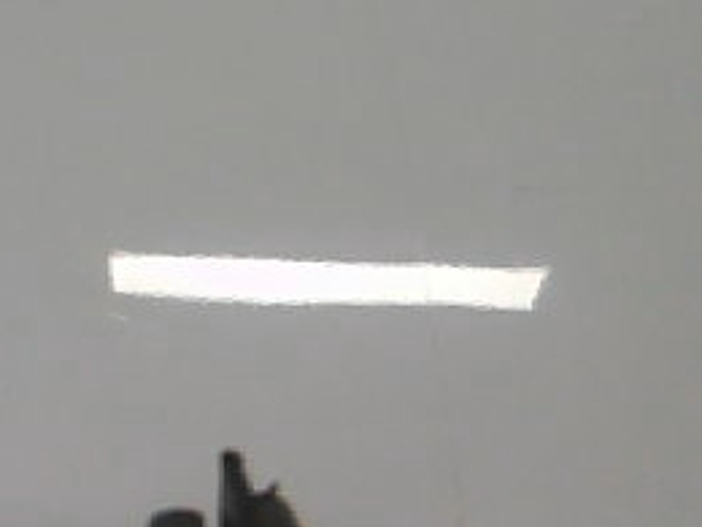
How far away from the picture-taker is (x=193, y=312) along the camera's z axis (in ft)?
1.185

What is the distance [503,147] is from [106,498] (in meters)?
0.145

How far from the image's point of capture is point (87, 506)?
0.352 meters

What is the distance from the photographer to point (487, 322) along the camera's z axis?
0.369 m

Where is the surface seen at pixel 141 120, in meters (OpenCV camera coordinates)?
(-0.058, -0.040, 0.367)

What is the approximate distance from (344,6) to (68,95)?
8.2 centimetres

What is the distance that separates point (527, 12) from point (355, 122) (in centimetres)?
5.9

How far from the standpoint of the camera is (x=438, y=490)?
362 millimetres

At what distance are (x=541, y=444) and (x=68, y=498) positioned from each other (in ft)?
0.418

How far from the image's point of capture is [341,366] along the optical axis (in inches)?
14.30

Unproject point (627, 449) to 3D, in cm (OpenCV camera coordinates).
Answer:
(7.3, 5.0, 36.8)

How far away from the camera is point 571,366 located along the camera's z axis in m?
0.369

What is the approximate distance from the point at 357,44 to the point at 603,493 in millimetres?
139

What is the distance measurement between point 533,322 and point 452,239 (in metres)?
0.031

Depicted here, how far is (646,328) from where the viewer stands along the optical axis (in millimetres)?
373

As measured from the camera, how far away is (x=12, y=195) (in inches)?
14.19

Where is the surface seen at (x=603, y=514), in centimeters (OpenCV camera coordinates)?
(6.6, 6.7, 36.5)

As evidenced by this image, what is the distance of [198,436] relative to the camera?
0.357 m
